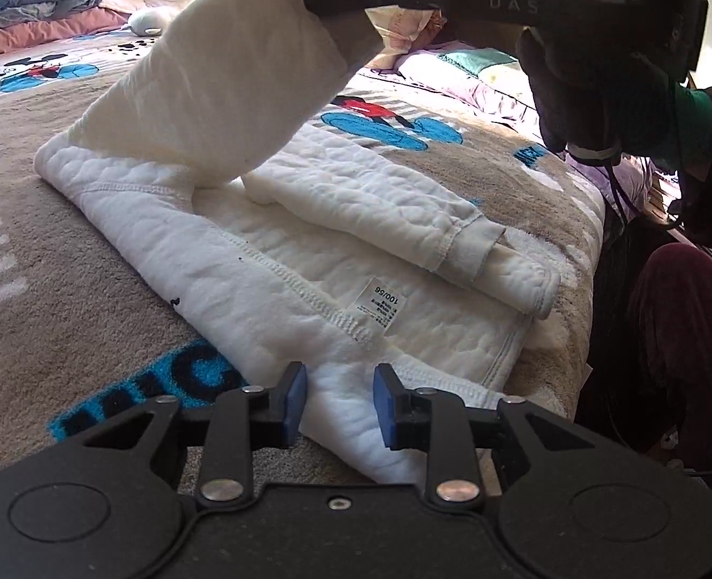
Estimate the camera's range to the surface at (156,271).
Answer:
roughly 16.9 cm
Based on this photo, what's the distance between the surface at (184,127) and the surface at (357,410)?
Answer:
roughly 17.5 cm
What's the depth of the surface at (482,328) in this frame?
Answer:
roughly 20.4 cm
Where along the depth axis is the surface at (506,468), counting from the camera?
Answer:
roughly 7.8 cm
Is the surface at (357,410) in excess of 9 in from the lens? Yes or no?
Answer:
no
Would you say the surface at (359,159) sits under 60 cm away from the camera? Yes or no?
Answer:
yes
